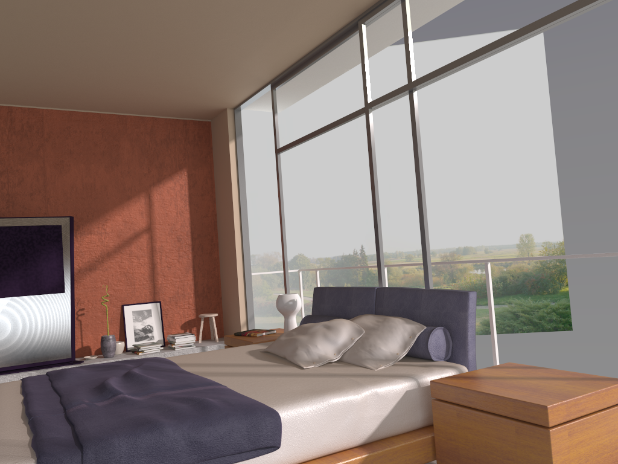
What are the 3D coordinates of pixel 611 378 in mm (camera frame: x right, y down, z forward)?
(1312, 636, 2325)

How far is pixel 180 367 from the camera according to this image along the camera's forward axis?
3308 millimetres

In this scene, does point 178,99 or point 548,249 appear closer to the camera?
point 178,99

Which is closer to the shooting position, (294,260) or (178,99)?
(178,99)

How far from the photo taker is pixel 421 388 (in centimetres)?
262

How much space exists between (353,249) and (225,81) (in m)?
17.9

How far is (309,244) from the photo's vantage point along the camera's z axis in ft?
77.4

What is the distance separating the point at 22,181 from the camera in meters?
5.98

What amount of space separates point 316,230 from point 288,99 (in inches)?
674

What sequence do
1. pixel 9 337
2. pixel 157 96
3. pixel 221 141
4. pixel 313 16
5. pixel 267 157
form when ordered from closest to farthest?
1. pixel 313 16
2. pixel 9 337
3. pixel 157 96
4. pixel 221 141
5. pixel 267 157

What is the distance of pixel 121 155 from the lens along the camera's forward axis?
21.5 ft

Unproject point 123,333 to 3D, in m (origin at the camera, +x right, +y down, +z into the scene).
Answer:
(-2.21, 1.21, 6.39)

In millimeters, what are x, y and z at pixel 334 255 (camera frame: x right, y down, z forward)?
(1095, 1016, 23405)

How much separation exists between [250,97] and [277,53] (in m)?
1.27

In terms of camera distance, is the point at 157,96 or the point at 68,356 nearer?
the point at 68,356

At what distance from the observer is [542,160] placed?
72.9 ft

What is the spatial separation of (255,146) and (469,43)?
10.3m

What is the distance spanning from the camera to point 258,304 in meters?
23.8

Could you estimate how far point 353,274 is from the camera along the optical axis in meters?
23.2

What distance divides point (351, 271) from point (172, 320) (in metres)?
16.9

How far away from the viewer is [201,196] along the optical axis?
23.0 ft

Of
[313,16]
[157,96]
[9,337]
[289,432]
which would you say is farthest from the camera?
[157,96]

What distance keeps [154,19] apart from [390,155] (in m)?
19.6
